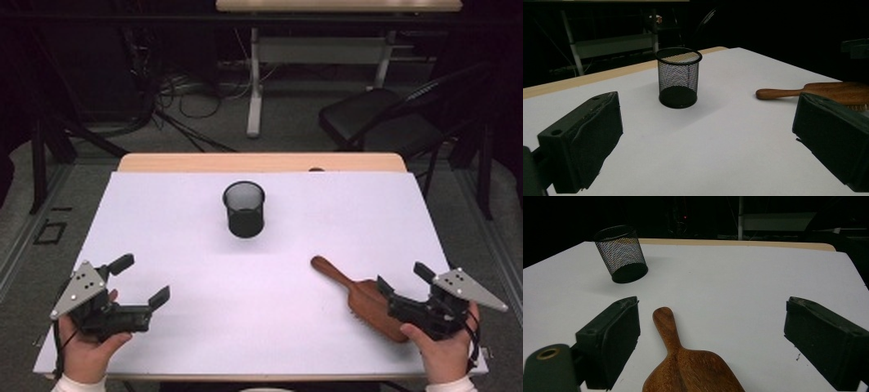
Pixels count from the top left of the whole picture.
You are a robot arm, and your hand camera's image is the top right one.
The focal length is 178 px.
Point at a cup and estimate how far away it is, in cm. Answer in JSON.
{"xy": [679, 77], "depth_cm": 32.0}
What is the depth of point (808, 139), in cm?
8.4
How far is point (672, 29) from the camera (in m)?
2.041
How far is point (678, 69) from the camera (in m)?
0.311
